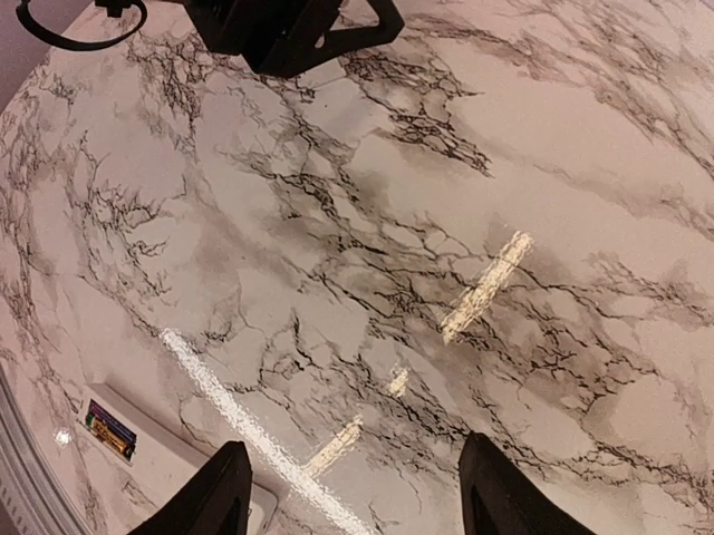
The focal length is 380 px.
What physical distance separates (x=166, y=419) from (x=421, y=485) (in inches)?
6.19

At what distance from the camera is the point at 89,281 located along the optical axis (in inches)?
9.67

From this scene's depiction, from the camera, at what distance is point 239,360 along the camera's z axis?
0.209 metres

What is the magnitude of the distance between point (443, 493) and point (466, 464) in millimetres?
107

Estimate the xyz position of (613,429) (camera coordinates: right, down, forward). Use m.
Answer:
(0.143, 0.089, 0.160)

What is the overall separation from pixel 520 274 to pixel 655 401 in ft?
0.366

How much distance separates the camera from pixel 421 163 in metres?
0.212

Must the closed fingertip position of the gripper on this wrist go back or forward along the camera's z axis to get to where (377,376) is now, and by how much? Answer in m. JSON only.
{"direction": "forward", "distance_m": 0.099}

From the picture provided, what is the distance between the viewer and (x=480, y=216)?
0.653ft

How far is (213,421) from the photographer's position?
205mm

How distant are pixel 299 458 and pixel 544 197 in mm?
198

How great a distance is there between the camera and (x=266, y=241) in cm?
22.1

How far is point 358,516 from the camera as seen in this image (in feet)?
0.584

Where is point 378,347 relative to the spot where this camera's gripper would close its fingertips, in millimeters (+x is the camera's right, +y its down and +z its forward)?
(13, -9, 102)

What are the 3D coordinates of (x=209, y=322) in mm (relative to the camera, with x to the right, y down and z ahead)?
(-83, 34, 218)

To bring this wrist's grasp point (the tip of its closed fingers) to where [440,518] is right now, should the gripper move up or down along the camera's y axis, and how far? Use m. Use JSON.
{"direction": "down", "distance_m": 0.083}

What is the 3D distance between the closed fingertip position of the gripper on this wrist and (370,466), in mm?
105

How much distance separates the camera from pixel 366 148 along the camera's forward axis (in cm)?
22.1

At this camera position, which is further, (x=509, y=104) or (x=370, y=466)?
(x=509, y=104)

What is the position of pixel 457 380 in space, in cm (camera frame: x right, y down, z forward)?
(5.6, 5.9, 18.4)

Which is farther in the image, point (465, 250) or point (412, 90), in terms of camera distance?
point (412, 90)

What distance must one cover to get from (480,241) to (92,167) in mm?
306

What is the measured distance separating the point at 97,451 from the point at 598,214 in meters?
0.366

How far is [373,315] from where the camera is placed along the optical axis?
20.0 cm
